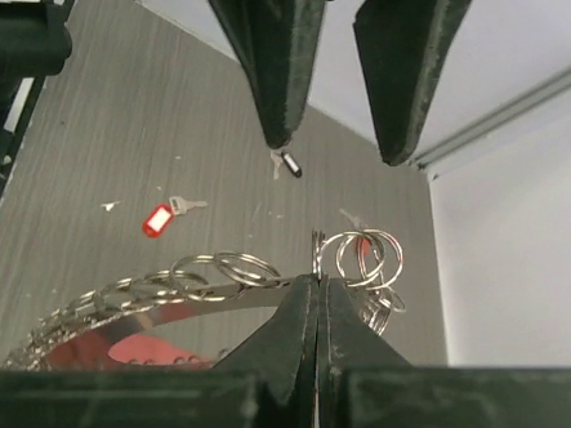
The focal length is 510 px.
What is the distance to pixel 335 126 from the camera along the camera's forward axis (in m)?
0.91

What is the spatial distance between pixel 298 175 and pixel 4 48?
446 mm

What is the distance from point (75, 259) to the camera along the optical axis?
1.742 feet

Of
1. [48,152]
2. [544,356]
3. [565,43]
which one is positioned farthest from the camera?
[565,43]

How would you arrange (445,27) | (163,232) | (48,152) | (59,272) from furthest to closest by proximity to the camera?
(163,232) > (48,152) > (59,272) > (445,27)

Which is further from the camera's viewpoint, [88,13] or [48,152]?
[88,13]

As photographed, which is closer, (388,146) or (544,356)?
(388,146)

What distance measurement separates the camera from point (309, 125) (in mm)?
862

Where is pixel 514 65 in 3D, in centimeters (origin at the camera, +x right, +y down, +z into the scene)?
(39.8, -25.9, 85.1)

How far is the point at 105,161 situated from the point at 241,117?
0.23m

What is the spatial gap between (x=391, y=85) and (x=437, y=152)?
3.016 feet

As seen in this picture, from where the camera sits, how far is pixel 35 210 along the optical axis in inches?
20.72

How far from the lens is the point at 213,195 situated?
674mm

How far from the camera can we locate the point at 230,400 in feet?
0.12

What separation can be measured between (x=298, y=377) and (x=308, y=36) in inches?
4.12

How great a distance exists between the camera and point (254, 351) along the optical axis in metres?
0.09

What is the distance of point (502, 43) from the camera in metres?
0.82

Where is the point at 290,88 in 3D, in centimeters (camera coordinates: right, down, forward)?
(0.2, -3.7, 15.0)

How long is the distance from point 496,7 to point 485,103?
0.708ft

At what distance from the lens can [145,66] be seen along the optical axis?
689 millimetres

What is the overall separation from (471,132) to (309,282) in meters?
0.95

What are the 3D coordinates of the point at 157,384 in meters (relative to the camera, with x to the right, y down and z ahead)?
(-0.009, 0.012, 0.035)

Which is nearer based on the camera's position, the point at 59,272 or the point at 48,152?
the point at 59,272
